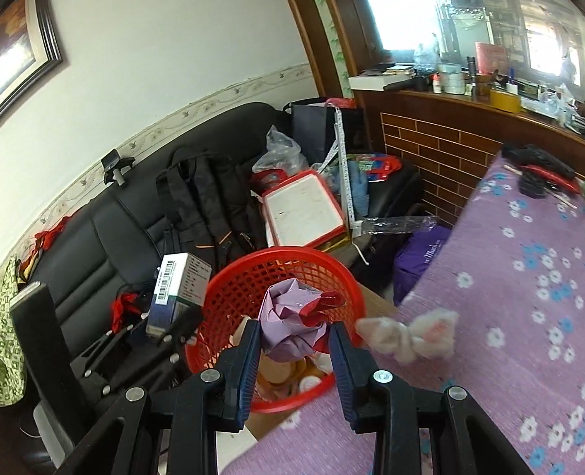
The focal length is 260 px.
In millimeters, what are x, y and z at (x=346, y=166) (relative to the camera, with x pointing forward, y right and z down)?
(876, 193, -256)

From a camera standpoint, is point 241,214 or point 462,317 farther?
point 241,214

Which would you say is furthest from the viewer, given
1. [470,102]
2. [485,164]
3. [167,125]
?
[167,125]

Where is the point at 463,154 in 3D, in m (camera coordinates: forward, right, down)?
(0.713, 0.595, -0.309)

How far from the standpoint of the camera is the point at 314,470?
0.149m

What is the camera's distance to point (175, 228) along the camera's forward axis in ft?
2.752

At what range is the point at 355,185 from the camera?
0.884 m

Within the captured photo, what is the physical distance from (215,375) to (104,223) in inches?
41.55

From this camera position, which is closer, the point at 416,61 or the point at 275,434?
the point at 275,434

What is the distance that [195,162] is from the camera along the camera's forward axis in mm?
727

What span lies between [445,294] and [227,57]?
1.397 m

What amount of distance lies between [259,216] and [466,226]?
631mm

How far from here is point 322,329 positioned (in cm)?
10.9

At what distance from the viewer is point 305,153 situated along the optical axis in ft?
3.478

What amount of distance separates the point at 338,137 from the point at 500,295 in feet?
2.717

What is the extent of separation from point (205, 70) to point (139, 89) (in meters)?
0.344

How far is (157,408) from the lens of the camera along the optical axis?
2.28 inches

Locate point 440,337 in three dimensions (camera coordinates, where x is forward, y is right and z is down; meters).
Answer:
(0.178, 0.127, 0.083)

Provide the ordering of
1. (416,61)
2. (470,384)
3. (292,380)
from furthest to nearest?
(416,61) → (292,380) → (470,384)

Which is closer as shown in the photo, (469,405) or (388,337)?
(469,405)

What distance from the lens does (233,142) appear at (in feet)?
3.405

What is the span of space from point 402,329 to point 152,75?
4.429 feet

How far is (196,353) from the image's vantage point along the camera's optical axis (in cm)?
25.4
